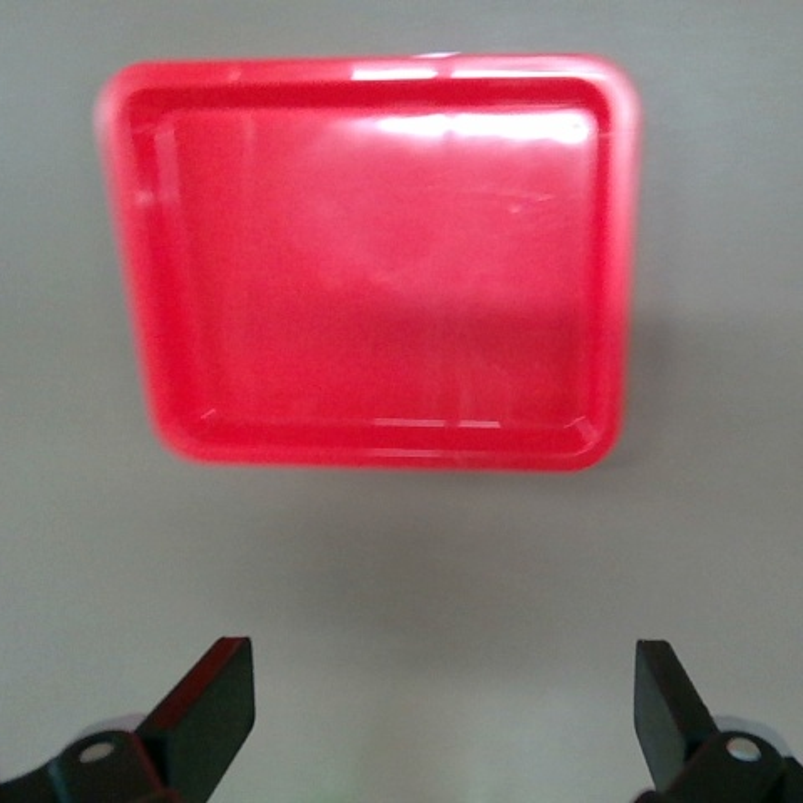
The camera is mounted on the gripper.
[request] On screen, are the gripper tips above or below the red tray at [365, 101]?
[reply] In the image, the gripper tips are below the red tray at [365, 101].
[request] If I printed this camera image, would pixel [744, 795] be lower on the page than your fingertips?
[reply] Yes.
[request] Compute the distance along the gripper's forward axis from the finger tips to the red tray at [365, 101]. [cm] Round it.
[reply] Something like 27 cm.
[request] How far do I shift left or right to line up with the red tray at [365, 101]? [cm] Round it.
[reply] I'd say 7 cm to the left.
